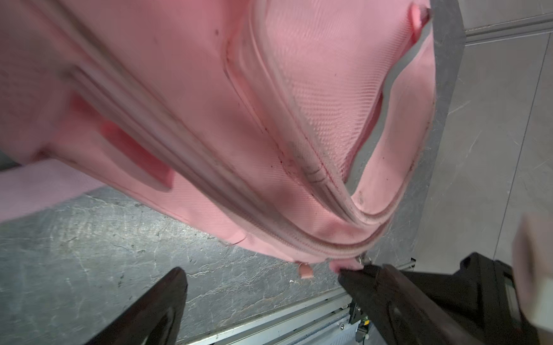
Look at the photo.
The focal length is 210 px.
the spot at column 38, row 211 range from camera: 5.4 in
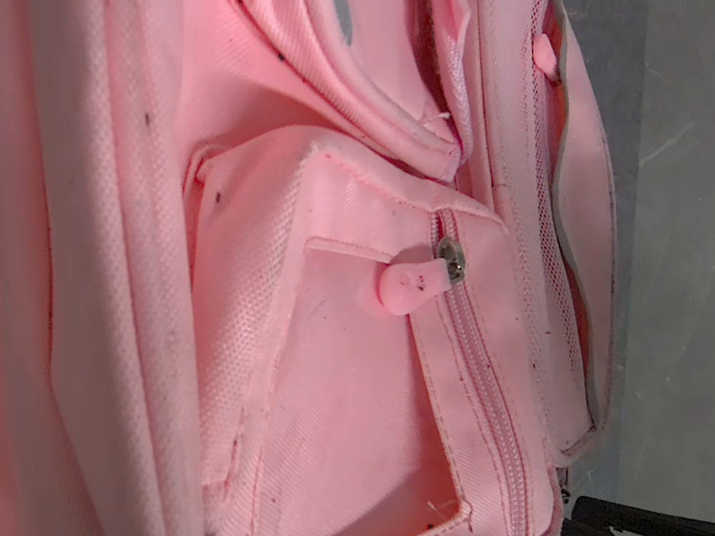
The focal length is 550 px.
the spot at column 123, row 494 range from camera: 2.6 in
